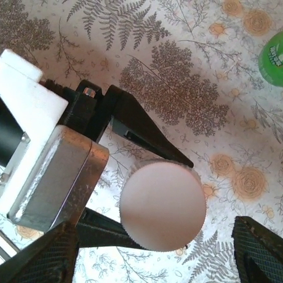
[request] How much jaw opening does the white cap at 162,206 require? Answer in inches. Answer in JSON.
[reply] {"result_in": 1.5}
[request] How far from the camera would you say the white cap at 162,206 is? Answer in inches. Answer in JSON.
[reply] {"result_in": 4.1}
